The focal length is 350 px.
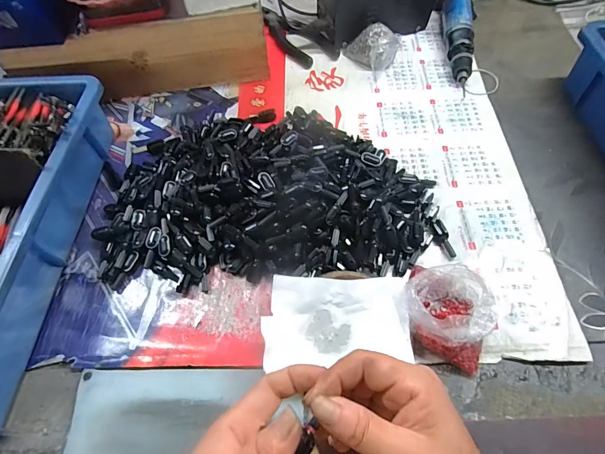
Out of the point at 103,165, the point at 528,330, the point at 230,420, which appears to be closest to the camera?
the point at 230,420

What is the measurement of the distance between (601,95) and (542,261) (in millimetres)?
221

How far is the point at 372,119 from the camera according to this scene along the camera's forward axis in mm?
465

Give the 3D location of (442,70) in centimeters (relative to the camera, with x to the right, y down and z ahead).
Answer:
(20.1, -22.5, 50.2)

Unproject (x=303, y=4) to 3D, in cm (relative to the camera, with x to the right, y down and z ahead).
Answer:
(0.3, -38.5, 60.4)

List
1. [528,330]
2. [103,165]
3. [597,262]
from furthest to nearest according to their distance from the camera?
[103,165] → [597,262] → [528,330]

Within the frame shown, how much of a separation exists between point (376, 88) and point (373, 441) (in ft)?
1.443

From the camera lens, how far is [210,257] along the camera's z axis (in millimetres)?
361

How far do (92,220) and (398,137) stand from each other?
38.7cm

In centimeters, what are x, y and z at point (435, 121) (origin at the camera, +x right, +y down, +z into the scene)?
(17.4, -13.7, 45.5)

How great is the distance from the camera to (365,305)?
0.329 meters

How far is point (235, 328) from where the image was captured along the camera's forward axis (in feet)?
1.101

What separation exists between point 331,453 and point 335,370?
11.6cm

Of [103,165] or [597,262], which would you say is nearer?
[597,262]

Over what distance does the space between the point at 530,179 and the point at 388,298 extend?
233mm

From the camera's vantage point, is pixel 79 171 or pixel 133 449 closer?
pixel 133 449

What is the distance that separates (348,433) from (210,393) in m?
0.154

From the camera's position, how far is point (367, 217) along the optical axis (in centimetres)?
36.4

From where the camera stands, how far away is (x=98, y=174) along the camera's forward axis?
1.413ft

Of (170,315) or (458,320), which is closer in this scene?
(458,320)

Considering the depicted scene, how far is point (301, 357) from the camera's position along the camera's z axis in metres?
0.302

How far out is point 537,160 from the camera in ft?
1.365

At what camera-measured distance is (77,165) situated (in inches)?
15.14
